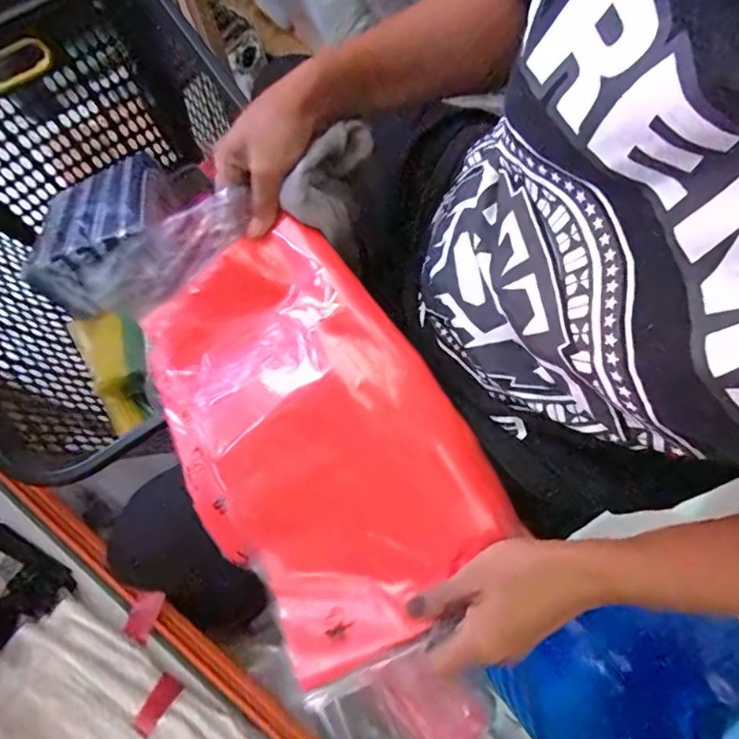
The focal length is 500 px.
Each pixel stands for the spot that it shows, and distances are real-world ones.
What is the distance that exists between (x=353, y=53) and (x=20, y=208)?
66.0 centimetres

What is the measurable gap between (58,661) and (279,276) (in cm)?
37.6

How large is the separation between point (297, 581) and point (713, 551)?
0.875 ft

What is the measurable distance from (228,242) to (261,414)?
14.0cm

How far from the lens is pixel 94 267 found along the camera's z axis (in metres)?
0.677

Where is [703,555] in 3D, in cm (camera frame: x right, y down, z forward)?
(19.0, 10.5, 28.8)

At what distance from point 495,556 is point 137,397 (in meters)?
0.555

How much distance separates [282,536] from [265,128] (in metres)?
0.299

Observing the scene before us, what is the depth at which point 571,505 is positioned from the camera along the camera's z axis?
1.262 feet

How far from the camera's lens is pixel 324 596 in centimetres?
36.2

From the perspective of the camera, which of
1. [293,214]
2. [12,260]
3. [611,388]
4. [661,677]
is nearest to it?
[611,388]

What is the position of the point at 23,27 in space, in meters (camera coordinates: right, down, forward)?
(-0.418, -0.413, 0.597)

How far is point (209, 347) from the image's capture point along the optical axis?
417 mm

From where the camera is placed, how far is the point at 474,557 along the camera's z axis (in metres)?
0.335

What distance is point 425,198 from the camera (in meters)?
0.467

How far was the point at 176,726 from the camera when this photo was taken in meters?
0.449

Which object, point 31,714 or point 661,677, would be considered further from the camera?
point 661,677

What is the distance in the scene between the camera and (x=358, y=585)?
0.360m

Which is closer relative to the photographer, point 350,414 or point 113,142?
point 350,414

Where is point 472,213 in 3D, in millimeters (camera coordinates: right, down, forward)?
(69, -105, 337)

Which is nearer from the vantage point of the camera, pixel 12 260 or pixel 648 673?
pixel 648 673

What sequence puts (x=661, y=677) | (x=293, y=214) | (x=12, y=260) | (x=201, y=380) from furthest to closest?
(x=12, y=260), (x=661, y=677), (x=201, y=380), (x=293, y=214)

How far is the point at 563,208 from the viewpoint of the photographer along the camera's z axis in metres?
0.251
